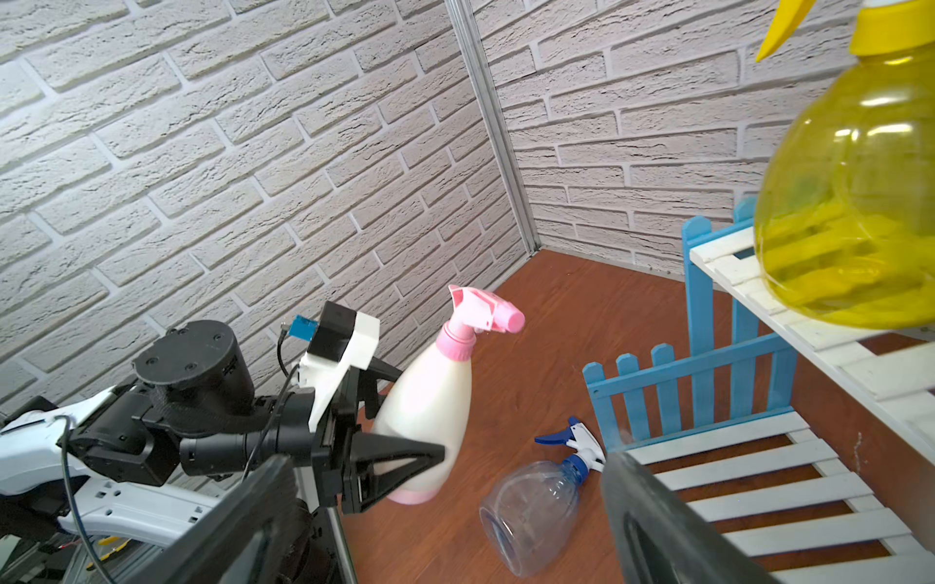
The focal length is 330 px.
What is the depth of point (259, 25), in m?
0.543
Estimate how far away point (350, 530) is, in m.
0.527
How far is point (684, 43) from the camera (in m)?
0.450
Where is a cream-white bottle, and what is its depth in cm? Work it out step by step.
Position in the image: (426, 406)
Edges: (401, 376), (468, 410)
Size in the image = sqrt((468 - 401)**2 + (410 - 376)**2) = 75 px
Actual size ~ 6.4 cm
Distance = focal length * actual size / size in the image = 330 * 6.4 / 75 = 28.2 cm
